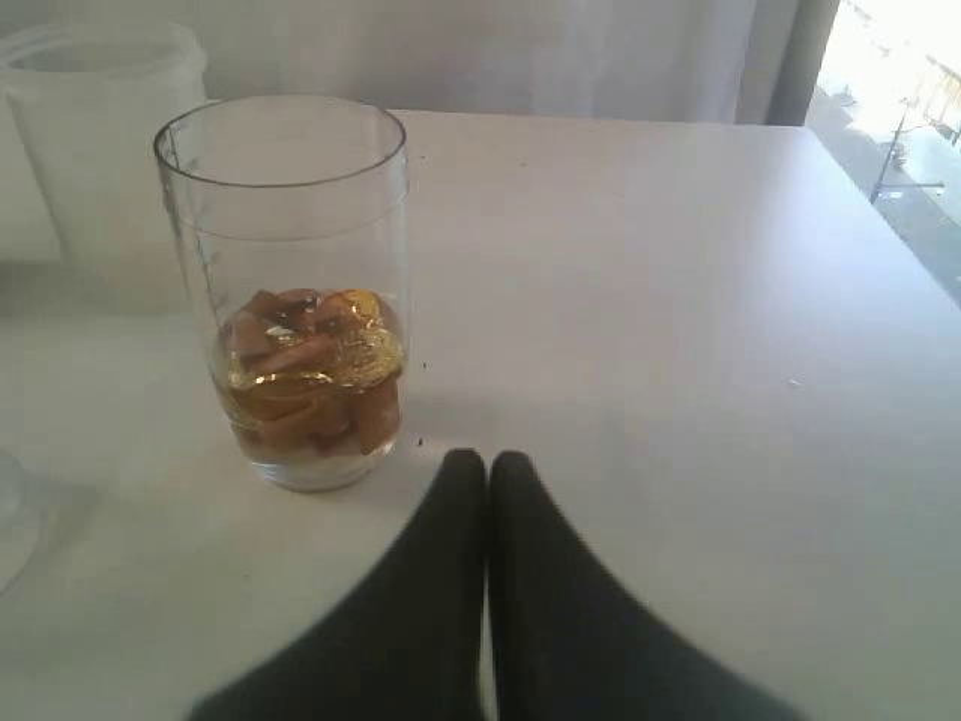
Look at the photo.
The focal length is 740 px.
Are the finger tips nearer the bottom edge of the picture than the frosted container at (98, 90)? Yes
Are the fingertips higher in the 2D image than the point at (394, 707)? Yes
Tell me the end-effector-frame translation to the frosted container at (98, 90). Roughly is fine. Left: 180 mm, then up: 56 mm, then forward: 276 mm
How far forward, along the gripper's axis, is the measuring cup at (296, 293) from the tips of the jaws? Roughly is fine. ~152 mm
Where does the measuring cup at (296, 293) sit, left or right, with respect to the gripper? Left
